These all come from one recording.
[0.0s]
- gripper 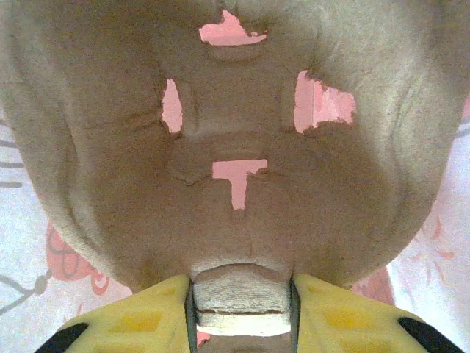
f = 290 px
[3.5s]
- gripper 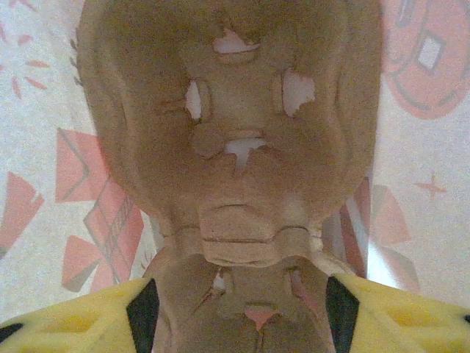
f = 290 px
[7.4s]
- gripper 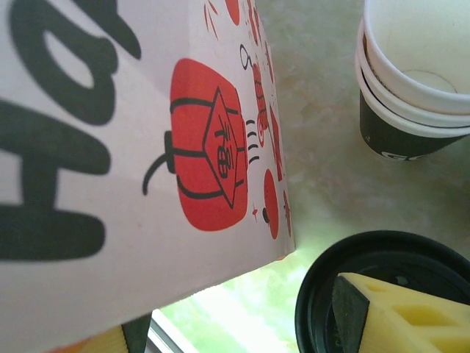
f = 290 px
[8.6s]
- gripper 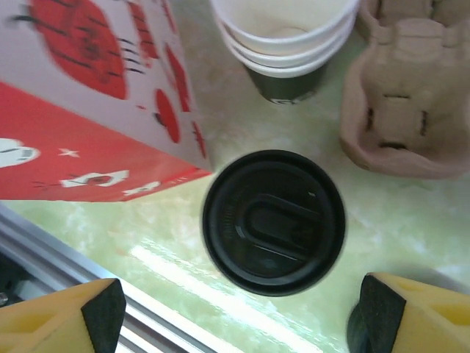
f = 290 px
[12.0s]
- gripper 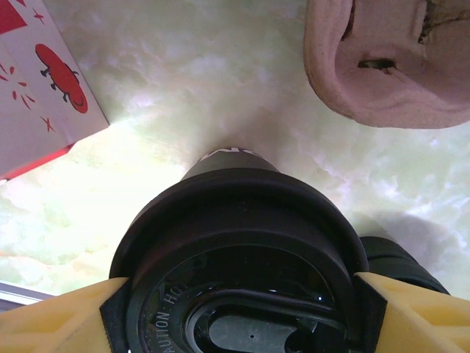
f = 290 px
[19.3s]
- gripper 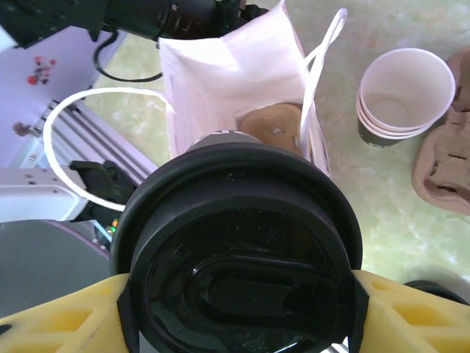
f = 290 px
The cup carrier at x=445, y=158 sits 0.383 m from the camera.
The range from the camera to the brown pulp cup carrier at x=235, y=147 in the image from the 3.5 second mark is 0.150 m.
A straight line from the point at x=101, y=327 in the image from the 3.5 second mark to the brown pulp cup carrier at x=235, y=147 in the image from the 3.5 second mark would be 0.105 m long.
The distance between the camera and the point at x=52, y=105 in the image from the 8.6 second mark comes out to 0.093 m.
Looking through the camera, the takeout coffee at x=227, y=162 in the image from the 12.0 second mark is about 0.144 m away.
